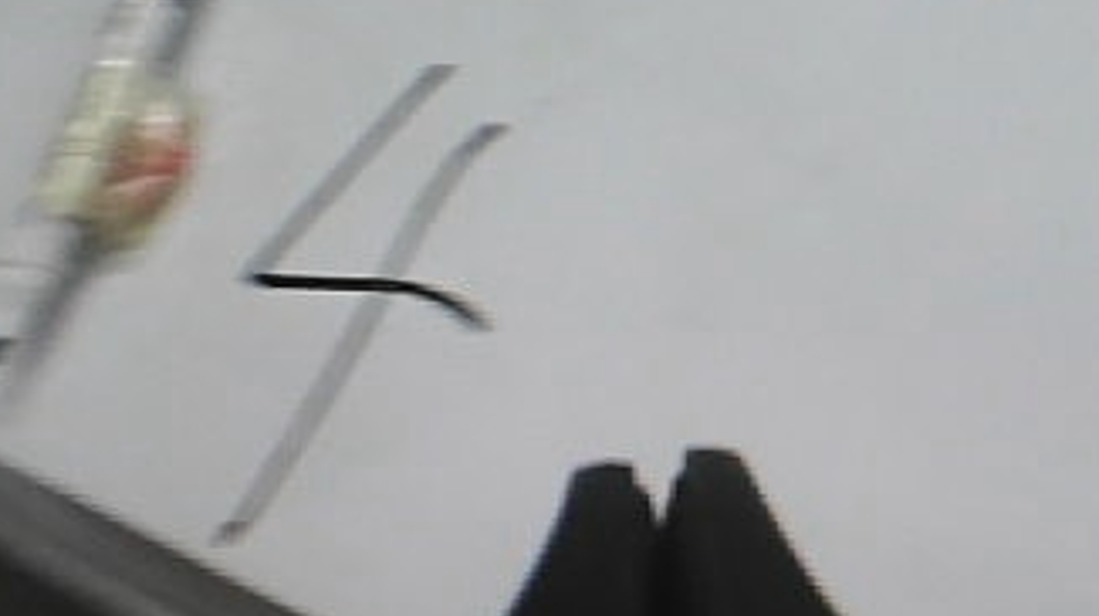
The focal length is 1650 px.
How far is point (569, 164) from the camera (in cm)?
39.4
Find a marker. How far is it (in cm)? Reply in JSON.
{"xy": [123, 154], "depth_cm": 43.1}
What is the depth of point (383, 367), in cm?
38.4
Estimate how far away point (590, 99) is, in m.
0.40
